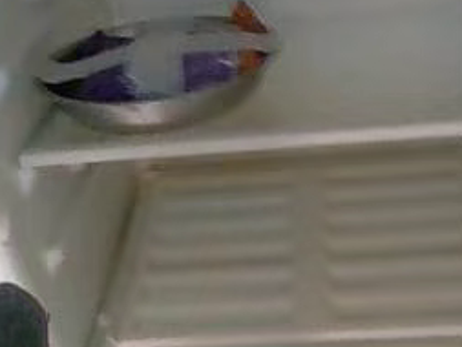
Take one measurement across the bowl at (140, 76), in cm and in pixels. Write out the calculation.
Real size ≈ 14.8 cm
Edge pixels: (49, 95), (276, 50)
Size in the image = sqrt((276 - 49)^2 + (95 - 50)^2) = 231 px
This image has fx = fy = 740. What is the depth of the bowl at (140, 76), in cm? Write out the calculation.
Depth = focal length * real size / size in the image = 740 * 14.8 / 231 = 47.4 cm
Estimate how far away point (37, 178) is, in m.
0.48
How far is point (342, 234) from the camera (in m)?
0.61
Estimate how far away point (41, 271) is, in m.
0.48
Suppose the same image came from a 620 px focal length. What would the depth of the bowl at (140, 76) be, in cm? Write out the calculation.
Depth = focal length * real size / size in the image = 620 * 14.8 / 231 = 39.7 cm
